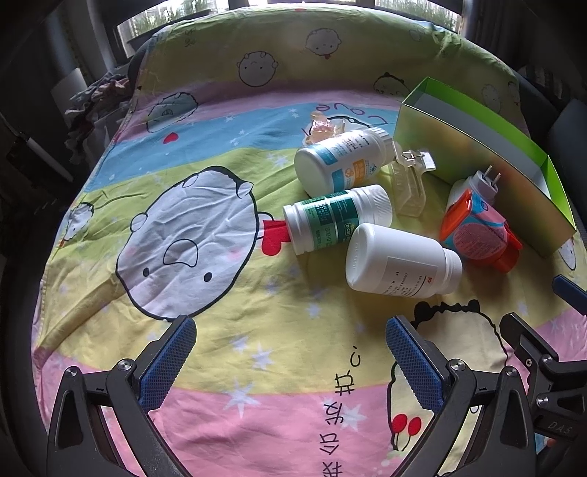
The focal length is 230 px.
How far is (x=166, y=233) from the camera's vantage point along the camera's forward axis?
0.192 meters

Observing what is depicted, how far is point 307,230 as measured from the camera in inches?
6.14

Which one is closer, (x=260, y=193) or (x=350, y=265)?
(x=350, y=265)

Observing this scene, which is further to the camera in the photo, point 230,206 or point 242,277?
point 230,206

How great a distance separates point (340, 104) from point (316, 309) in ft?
1.032

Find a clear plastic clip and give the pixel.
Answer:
(409, 180)

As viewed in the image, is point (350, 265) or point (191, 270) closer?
point (350, 265)

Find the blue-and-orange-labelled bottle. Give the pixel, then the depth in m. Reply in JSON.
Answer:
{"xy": [341, 161], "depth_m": 0.172}

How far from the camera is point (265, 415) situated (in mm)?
120

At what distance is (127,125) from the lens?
0.299 m

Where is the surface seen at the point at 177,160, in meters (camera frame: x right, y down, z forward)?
(-0.150, -0.119, 0.254)

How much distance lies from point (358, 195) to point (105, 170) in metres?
0.376

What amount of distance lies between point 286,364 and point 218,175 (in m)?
0.192

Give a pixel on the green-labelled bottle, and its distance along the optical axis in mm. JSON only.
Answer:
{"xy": [330, 219], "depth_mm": 155}

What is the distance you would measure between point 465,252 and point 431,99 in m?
0.314

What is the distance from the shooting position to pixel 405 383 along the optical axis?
12.1cm

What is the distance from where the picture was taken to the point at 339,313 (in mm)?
156

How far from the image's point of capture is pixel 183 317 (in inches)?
4.00

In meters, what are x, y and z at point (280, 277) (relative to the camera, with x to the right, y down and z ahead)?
(-0.009, 0.021, 0.175)

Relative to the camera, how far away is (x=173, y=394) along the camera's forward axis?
0.409 feet
